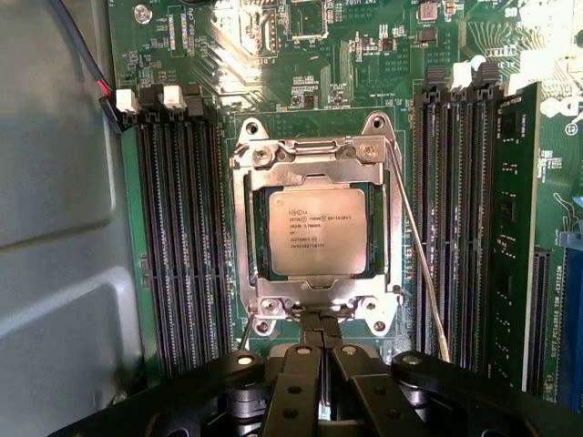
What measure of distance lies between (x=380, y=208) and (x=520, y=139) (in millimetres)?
59

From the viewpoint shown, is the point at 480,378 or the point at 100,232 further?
the point at 100,232

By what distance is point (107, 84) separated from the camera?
0.496 ft

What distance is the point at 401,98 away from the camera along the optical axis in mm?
156

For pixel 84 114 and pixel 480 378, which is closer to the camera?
pixel 480 378

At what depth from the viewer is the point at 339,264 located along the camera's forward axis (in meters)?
0.159

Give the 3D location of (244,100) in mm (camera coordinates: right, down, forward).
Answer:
(-21, -55, 161)

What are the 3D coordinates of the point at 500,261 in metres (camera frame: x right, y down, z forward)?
(0.088, 0.016, 0.149)

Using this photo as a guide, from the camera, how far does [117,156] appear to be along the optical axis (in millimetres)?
164

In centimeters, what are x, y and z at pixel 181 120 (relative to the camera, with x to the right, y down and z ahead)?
(-4.7, -4.4, 15.5)

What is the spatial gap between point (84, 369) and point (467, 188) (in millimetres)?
177

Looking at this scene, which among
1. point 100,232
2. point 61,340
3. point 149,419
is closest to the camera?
point 149,419

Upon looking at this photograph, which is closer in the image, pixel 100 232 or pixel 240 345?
pixel 100 232

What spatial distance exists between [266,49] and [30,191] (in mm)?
108

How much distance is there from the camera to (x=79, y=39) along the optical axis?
139 millimetres

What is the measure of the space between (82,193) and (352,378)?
0.123 metres

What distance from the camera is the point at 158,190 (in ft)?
0.552

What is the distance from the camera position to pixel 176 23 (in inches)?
6.23

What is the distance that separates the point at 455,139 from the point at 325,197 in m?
0.061

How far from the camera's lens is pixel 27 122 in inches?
4.61

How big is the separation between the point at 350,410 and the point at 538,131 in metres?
0.112

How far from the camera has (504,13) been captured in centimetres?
14.8

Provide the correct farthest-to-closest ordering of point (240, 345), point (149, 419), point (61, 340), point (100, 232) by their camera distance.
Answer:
1. point (240, 345)
2. point (100, 232)
3. point (61, 340)
4. point (149, 419)
